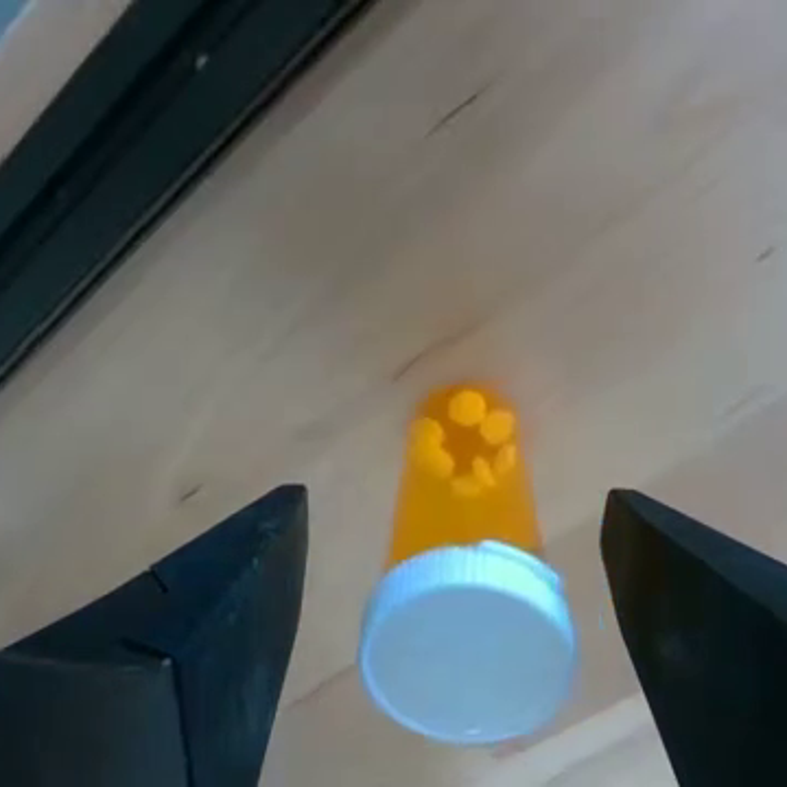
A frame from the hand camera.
Prompt: Does the black frame rail at (193, 64) sit on the left-hand side of the gripper in this picture? Answer yes or no.
Response: yes

Prompt: Find the gripper-frame vertical offset from the pointing axis to the white cap.
Response: down by 0.5 cm

Prompt: In the wrist-mounted camera's frame, is an up or a down shift needed to point at the black frame rail at (193, 64)?
Response: up

Prompt: 6 cm forward along the gripper axis — would that still leave it short of the black frame rail at (193, 64)? Answer yes or no.
Response: no

